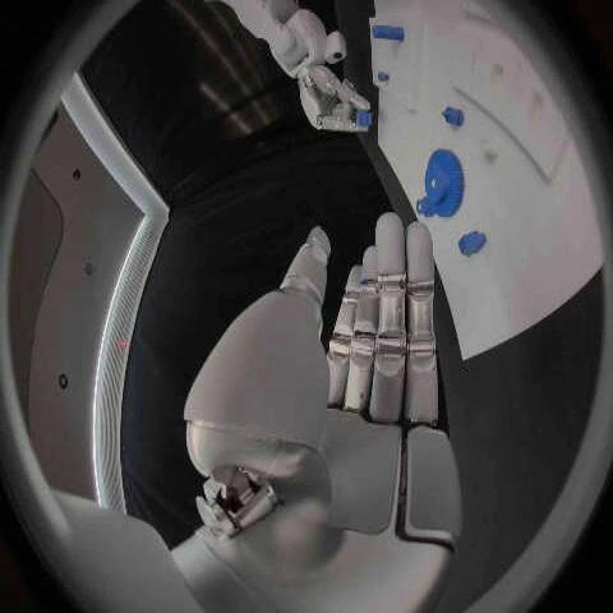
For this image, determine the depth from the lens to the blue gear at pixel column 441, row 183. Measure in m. 0.134 metres.
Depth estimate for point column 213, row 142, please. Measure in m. 1.035 metres.
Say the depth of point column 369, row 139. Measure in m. 0.343 metres.
